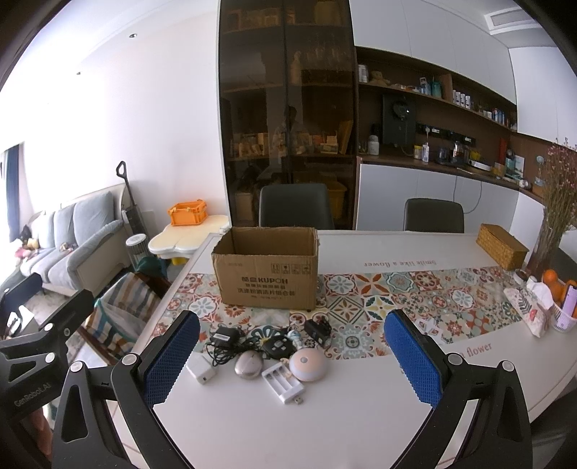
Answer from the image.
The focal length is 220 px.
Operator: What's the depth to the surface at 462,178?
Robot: I'd estimate 1.120m.
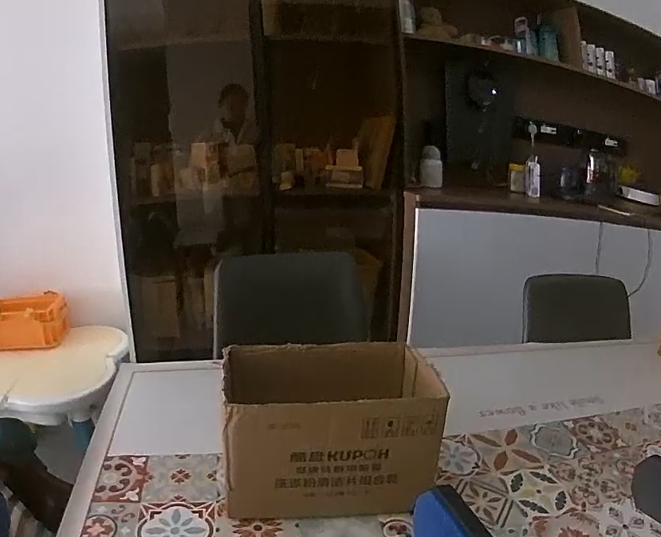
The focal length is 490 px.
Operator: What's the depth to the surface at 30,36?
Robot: I'd estimate 1.422m.
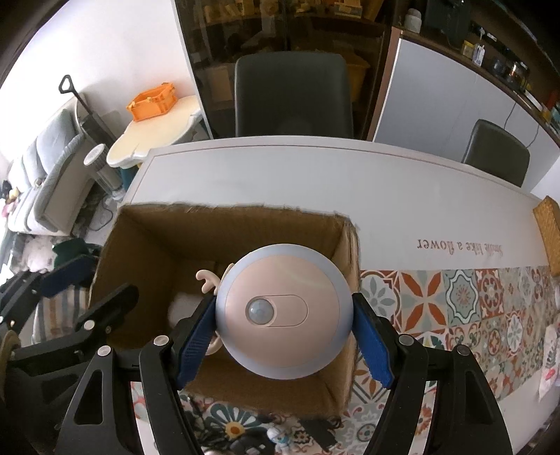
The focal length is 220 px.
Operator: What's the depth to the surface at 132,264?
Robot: I'd estimate 0.202m.
